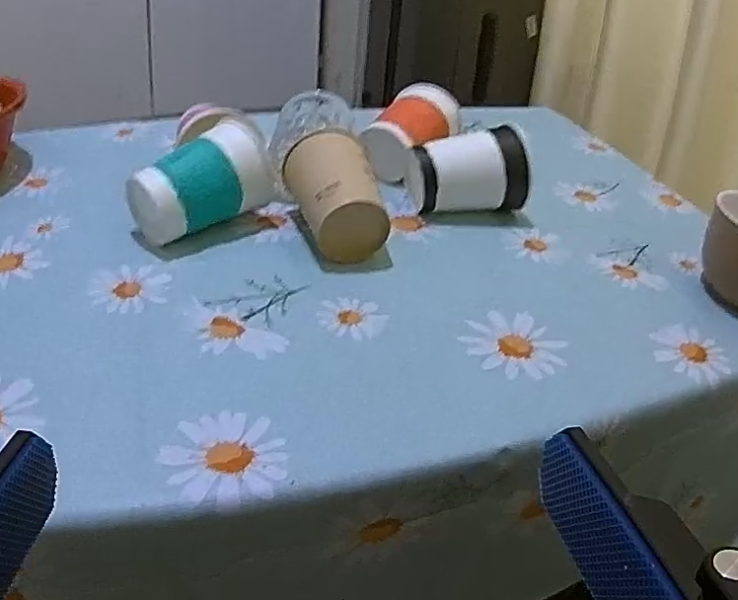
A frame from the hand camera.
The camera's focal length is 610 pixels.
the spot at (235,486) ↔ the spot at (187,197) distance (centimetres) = 21.5
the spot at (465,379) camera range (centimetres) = 33.9
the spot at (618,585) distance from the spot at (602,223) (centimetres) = 48.1
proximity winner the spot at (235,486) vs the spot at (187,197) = spot at (235,486)
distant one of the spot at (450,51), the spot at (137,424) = spot at (450,51)
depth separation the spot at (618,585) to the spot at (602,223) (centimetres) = 43.5
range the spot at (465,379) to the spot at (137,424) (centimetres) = 17.8
